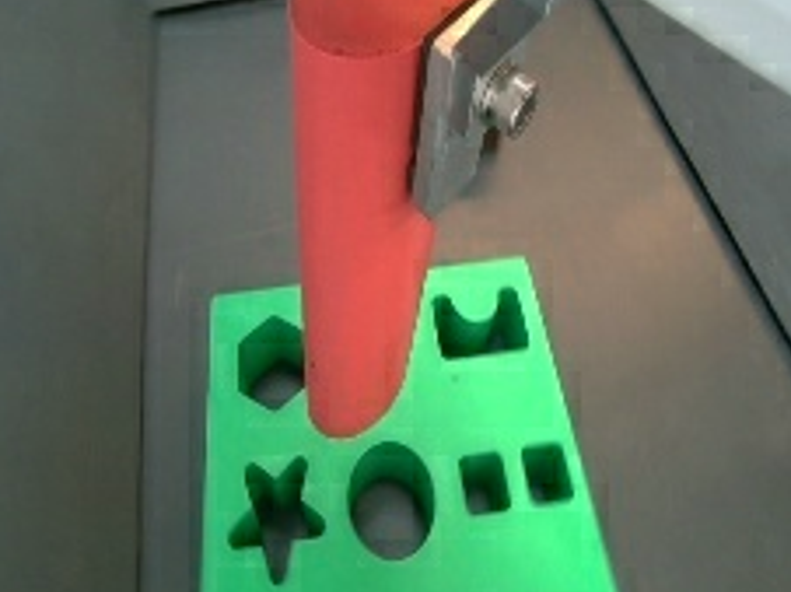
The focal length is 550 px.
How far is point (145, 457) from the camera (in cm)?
39.0
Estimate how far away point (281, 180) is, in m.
0.506
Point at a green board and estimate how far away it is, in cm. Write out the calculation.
Location: (498, 565)
Edge pixels: (208, 469), (579, 469)
Span in pixels = 579 - 208 = 371 px
Physical span ≈ 22.7 cm
Depth = focal length × physical span / span in pixels = 550 × 22.7 / 371 = 33.7 cm
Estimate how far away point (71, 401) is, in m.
0.362
